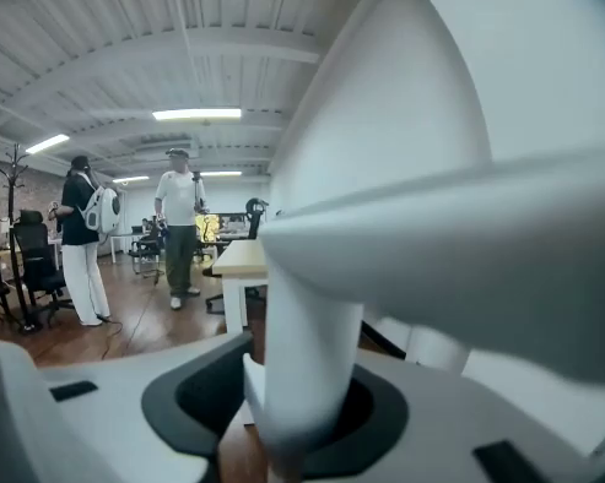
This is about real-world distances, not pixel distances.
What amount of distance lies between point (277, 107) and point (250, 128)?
0.659 m

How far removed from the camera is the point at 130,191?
13.346 ft

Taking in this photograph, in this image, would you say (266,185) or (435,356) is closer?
(435,356)

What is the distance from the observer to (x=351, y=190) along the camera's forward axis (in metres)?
1.562

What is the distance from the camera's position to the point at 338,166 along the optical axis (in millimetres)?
1735

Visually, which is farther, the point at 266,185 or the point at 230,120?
the point at 266,185

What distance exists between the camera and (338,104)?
5.194ft

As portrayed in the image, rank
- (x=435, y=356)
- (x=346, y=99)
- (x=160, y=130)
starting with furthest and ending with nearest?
(x=160, y=130) > (x=346, y=99) > (x=435, y=356)

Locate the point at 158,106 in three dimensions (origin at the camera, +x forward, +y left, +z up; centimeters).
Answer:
(217.9, 237.7, 237.3)

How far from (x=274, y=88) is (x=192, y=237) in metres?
2.570

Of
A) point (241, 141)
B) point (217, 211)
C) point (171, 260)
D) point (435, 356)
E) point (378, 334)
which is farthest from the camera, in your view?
point (217, 211)

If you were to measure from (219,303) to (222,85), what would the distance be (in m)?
3.094

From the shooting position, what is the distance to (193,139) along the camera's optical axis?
11.583 feet

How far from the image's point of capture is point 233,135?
3.837 meters

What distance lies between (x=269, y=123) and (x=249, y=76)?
1030 mm

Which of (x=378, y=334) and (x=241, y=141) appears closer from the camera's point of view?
(x=378, y=334)

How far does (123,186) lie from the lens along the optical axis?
397.2cm

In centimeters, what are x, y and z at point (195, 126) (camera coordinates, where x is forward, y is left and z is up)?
(284.8, 198.0, 222.7)

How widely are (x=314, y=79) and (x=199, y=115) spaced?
1556 millimetres

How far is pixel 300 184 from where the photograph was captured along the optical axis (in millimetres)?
2869

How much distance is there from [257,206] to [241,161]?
361.8 centimetres

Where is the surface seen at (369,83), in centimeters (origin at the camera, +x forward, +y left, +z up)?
(112.2, -53.6, 116.9)

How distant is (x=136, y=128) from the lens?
7.582ft
